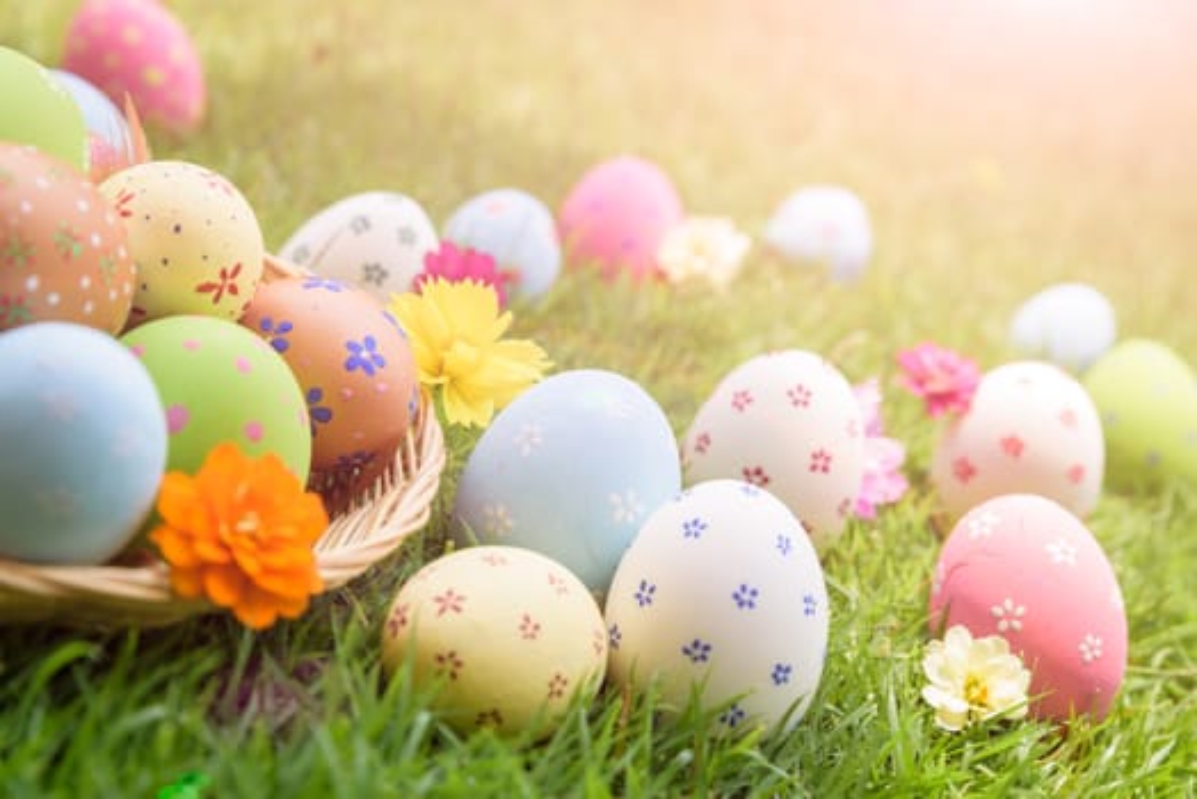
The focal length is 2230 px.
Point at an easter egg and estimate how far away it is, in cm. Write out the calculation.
Pixel: (722, 606)
Edges: (684, 491), (761, 724)
Size in the image = sqrt((761 - 684)^2 + (724 - 491)^2) = 245 px
Physical size ≈ 5.2 cm
Distance = focal length * physical size / size in the image = 2230 * 5.2 / 245 = 47.3 cm
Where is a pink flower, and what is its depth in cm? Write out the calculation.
Pixel: (878, 455)
Edges: (873, 377), (876, 517)
Size in the image = sqrt((876 - 873)^2 + (517 - 377)^2) = 140 px
Physical size ≈ 3.8 cm
Distance = focal length * physical size / size in the image = 2230 * 3.8 / 140 = 60.5 cm
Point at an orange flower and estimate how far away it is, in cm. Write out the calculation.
Pixel: (240, 535)
Edges: (183, 473), (304, 608)
Size in the image = sqrt((304 - 183)^2 + (608 - 473)^2) = 181 px
Physical size ≈ 3.5 cm
Distance = focal length * physical size / size in the image = 2230 * 3.5 / 181 = 43.1 cm
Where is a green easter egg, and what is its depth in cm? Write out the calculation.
Pixel: (222, 391)
Edges: (138, 327), (309, 457)
Size in the image = sqrt((309 - 138)^2 + (457 - 327)^2) = 215 px
Physical size ≈ 4.4 cm
Distance = focal length * physical size / size in the image = 2230 * 4.4 / 215 = 45.6 cm
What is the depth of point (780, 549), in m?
0.47
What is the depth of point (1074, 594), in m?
0.53
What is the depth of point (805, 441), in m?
0.55
